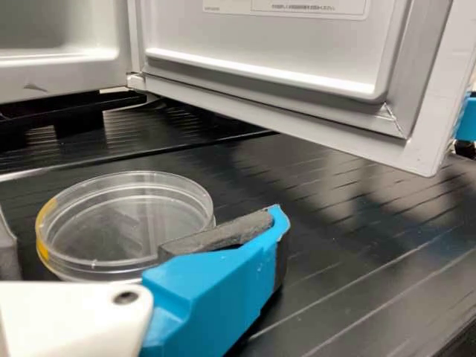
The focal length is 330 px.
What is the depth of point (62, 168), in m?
0.284
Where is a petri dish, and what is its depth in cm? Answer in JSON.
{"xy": [123, 224], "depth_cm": 20.5}
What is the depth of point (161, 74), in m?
0.362
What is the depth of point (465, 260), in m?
0.195
